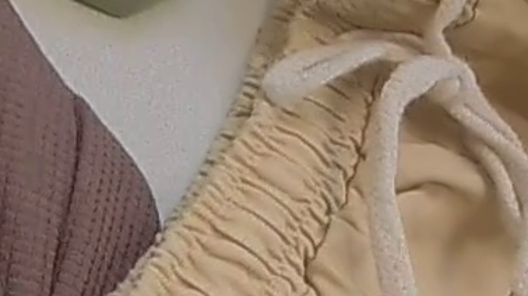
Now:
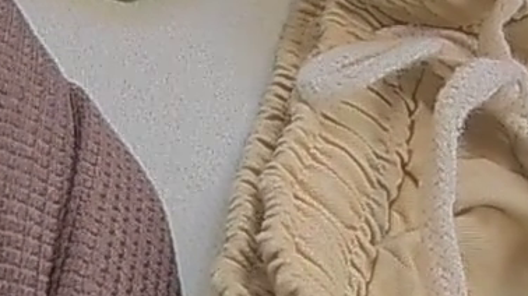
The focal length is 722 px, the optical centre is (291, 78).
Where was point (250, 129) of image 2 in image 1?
[222, 124]
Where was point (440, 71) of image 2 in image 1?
[387, 70]
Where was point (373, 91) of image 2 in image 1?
[331, 88]
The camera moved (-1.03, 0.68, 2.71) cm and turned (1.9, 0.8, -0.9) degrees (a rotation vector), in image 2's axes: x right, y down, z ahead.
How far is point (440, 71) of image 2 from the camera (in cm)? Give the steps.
Same point in image 1: (387, 70)
Lens distortion: small
With the camera's turn undone = (387, 70) rotated by (-1.9, -0.8, 0.9) degrees = (377, 95)
Shift in x = 377 - 440 = -63 px
Pixels from centre = 377 - 291 = 86 px
Depth = (focal length × move right - pixels from centre × move ahead) / shift = (722 × (-1.03) - 86 × 2.71) / (-63) = (-743.66 - 233.06) / (-63) = -976.72 / (-63) = 15.5 cm
